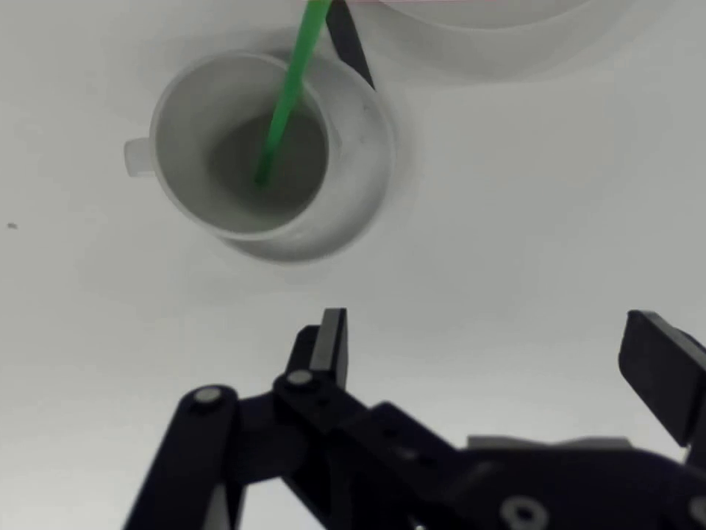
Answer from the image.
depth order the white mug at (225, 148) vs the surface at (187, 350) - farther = surface at (187, 350)
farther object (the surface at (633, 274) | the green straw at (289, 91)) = surface at (633, 274)
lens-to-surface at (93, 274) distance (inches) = 14.9
